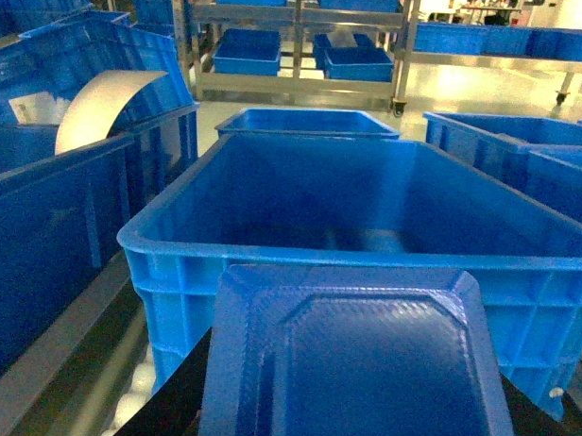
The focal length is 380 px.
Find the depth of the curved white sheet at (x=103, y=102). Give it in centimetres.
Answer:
54.2 centimetres
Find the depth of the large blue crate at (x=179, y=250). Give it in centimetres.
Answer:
20.9 centimetres
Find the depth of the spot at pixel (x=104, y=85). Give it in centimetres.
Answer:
56.2 centimetres
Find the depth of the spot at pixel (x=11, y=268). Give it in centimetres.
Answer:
33.9 centimetres
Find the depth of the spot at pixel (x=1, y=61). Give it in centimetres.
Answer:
59.3 centimetres
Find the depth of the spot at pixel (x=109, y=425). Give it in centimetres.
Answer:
32.3 centimetres
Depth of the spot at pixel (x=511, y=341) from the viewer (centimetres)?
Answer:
23.9 centimetres
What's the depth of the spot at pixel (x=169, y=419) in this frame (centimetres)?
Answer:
6.1 centimetres
